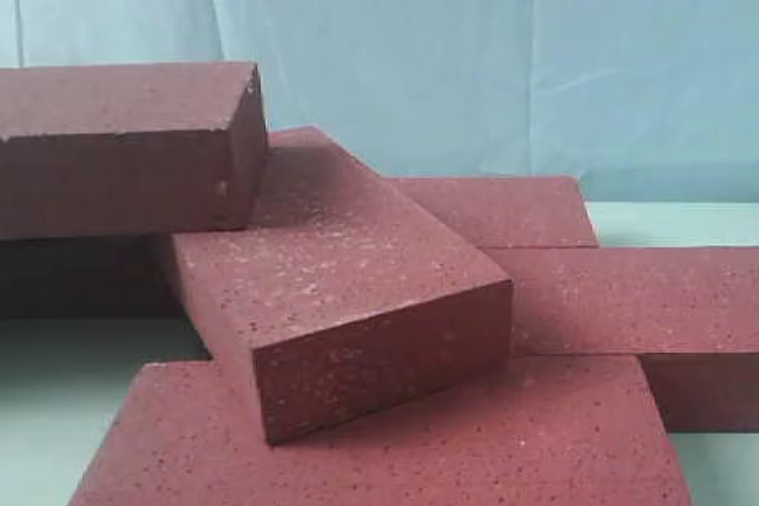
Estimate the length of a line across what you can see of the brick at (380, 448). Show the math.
True size ~ 23.4 cm
Endpoints: (98, 453), (669, 443)
Apparent size = sqrt((669 - 98)**2 + (453 - 443)**2) = 571 px
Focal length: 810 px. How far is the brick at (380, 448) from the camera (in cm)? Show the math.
Distance = focal length * true size / apparent size = 810 * 23.4 / 571 = 33.2 cm
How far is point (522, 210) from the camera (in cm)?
53.7
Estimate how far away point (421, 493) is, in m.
0.314
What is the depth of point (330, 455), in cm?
33.2
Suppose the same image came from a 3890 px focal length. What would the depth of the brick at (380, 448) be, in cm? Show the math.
Distance = focal length * true size / apparent size = 3890 * 23.4 / 571 = 159.4 cm
